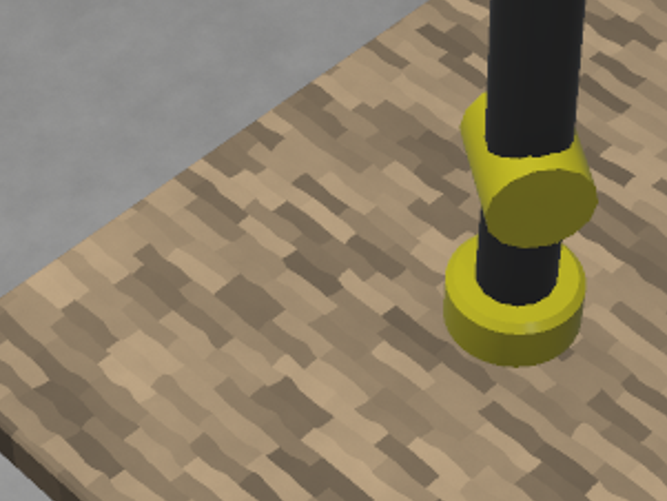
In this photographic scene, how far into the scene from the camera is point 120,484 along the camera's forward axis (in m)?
1.085

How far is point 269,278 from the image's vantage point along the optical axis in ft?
3.853

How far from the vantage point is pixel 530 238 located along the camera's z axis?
3.491 ft

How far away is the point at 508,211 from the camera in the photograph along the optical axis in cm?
104.7

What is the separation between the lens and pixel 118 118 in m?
2.327

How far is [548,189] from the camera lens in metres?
1.039
